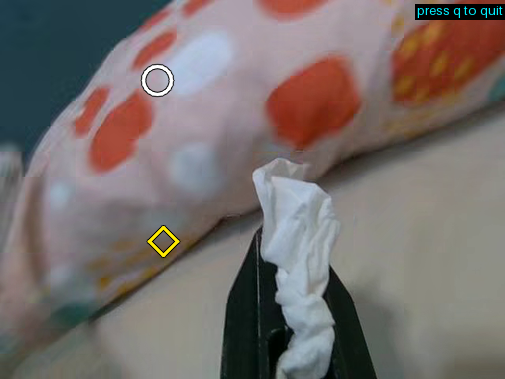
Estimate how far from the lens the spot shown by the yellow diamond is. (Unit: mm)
256 millimetres
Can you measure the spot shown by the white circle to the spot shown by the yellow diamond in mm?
125 millimetres
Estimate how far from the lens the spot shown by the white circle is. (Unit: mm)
193 millimetres
